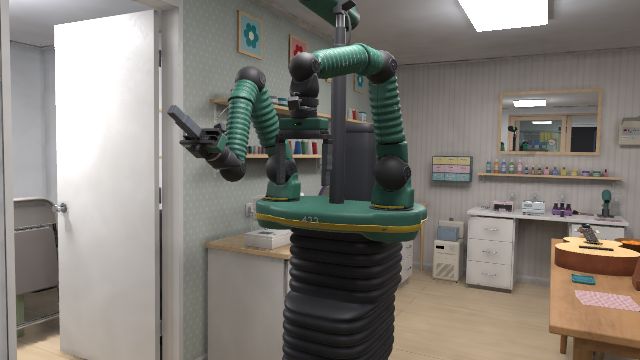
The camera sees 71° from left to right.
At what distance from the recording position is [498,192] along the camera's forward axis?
4.684 m

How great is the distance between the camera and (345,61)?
3.638 ft

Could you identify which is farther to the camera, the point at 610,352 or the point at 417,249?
the point at 417,249

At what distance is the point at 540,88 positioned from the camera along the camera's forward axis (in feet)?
14.636

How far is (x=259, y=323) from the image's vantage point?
8.190ft

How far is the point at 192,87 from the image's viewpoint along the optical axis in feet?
8.208

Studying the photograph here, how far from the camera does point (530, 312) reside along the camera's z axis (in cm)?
375.1

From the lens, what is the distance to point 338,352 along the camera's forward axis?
4.377ft

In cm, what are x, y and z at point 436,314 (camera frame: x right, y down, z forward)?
(94.9, 109.6, 366.5)

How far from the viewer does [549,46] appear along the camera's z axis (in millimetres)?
4090

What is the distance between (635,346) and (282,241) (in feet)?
5.480

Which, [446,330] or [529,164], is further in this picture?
[529,164]

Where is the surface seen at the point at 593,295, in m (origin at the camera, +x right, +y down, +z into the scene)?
(1.104, 0.466, 1.815)

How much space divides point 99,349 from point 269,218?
6.333 feet

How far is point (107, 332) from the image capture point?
2.667 metres

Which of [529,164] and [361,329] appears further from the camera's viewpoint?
[529,164]

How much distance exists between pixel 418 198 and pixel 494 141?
1012 millimetres

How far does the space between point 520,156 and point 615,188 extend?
873mm

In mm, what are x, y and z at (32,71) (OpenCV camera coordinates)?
(-2849, -1075, 4458)

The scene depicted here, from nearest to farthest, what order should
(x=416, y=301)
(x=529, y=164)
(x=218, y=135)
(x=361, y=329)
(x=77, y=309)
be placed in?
(x=218, y=135) → (x=361, y=329) → (x=77, y=309) → (x=416, y=301) → (x=529, y=164)

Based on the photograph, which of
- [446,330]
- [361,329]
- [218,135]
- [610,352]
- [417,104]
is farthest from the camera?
[417,104]

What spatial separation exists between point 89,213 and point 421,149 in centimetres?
348.2

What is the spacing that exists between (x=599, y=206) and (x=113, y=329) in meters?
4.246
